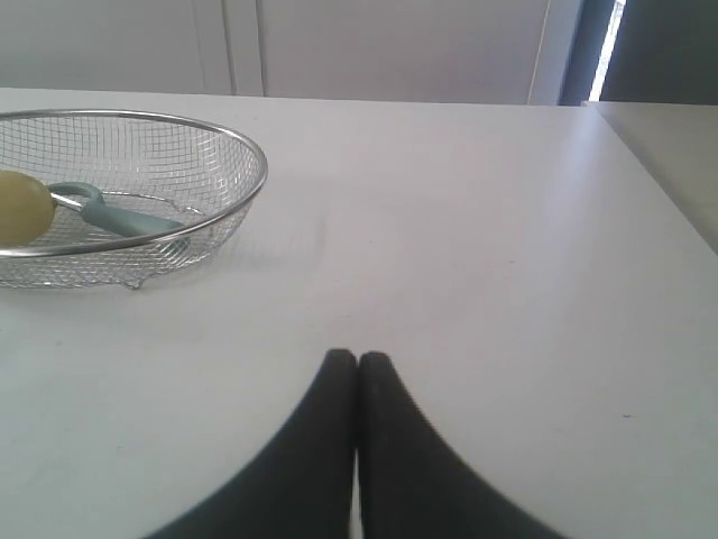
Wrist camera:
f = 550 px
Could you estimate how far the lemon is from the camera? ~409 mm
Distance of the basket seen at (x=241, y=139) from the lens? ~452 mm
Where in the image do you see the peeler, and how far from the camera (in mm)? (x=125, y=220), 432 mm
